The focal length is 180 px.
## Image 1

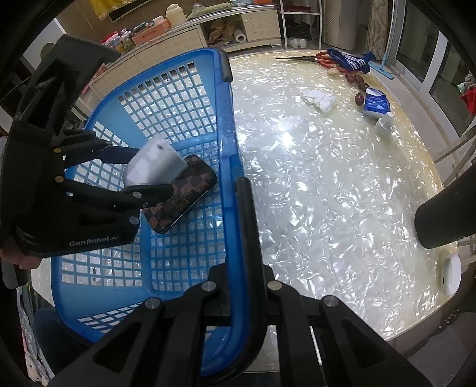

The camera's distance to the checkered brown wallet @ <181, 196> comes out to 214 mm.
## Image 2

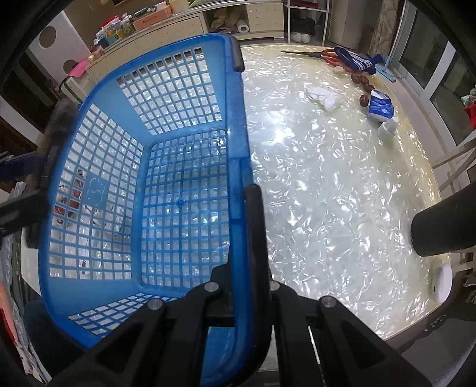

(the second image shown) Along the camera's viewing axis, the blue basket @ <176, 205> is 221 mm out.
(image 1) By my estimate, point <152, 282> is 206 mm from the camera.
